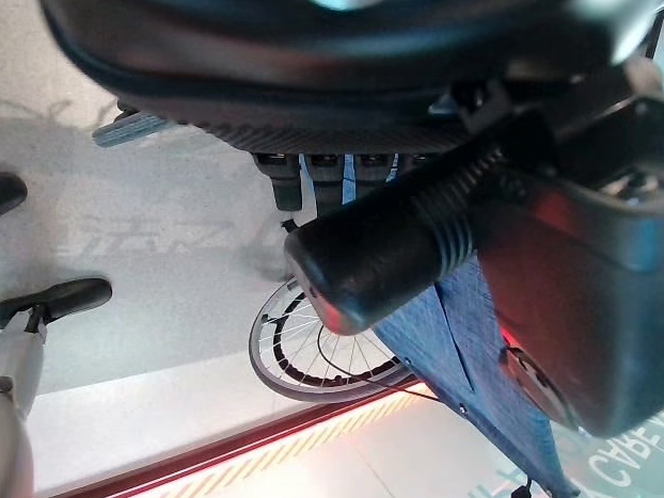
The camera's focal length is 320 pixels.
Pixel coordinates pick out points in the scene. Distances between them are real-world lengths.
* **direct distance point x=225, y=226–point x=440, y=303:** 23.2 inches
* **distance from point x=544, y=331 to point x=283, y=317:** 29.4 inches
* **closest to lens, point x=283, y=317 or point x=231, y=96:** Point x=231, y=96
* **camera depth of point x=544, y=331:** 2.5 inches
